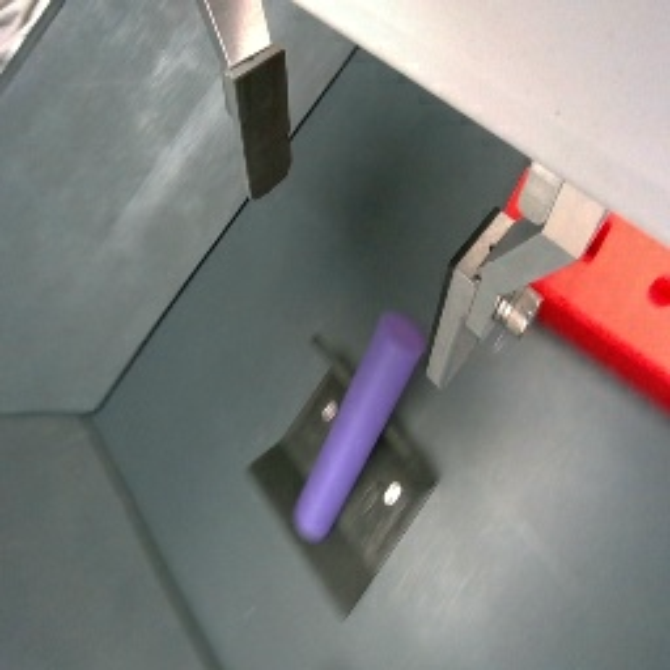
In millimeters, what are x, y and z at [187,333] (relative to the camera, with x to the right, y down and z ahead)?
(-149, -1, 434)

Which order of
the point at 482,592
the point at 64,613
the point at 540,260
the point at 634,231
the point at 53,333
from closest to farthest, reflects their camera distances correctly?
the point at 540,260 → the point at 634,231 → the point at 482,592 → the point at 64,613 → the point at 53,333

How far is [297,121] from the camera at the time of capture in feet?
1.426

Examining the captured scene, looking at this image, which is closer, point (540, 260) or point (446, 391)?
point (540, 260)

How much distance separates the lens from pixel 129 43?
380 mm

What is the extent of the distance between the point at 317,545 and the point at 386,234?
8.68 inches

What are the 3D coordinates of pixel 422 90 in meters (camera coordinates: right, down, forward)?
(0.097, -0.186, 0.412)

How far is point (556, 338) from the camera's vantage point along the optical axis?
1.103 feet

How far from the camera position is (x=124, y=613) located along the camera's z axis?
1.178ft

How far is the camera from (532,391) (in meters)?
0.334

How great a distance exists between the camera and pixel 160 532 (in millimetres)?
401

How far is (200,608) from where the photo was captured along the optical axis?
1.234 ft

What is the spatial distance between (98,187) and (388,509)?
14.04 inches

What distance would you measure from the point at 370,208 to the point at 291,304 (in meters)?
0.106

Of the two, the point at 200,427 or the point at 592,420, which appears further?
the point at 200,427

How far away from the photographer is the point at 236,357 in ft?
1.353

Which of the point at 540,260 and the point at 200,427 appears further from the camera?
the point at 200,427

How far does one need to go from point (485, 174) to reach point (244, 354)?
10.42 inches

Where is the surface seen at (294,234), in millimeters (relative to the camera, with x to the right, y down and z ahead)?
(-34, -78, 420)

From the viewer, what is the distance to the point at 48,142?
38.0 cm

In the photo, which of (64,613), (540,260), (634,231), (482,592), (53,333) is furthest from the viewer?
(53,333)

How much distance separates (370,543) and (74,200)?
1.208 ft

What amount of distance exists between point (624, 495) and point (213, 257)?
403 millimetres
